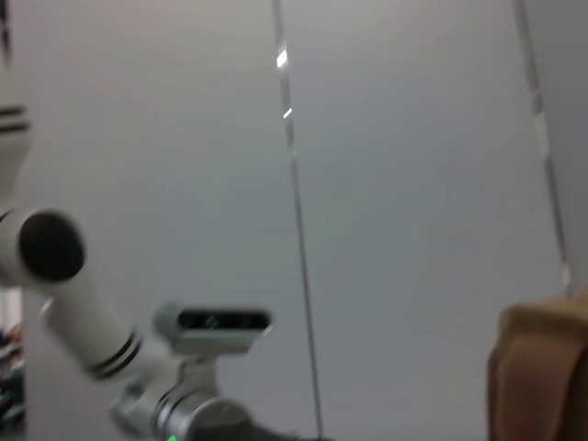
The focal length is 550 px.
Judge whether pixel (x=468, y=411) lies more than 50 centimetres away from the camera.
Yes
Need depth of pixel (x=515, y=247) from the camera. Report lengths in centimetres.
That's 88.5 centimetres.
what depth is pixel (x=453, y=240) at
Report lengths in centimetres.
Its depth is about 87.7 centimetres.
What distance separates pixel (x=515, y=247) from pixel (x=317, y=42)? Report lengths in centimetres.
45.7 centimetres or so.
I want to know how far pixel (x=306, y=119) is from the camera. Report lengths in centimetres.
About 88.2 centimetres.
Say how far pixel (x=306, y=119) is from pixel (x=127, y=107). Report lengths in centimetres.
Roughly 27.4 centimetres in a straight line.
